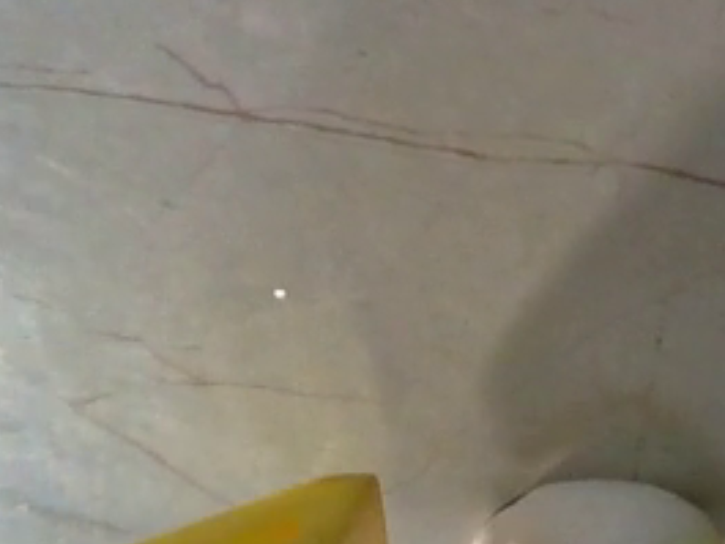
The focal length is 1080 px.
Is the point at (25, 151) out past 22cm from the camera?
no

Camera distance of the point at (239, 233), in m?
0.088m or so.

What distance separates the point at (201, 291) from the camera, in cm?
Its depth is about 9.3cm.

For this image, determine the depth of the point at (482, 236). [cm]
Roughly 8.1cm from the viewpoint.

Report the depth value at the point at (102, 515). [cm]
Looks like 11.7cm.

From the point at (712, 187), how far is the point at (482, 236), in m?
They're about 0.018m apart.

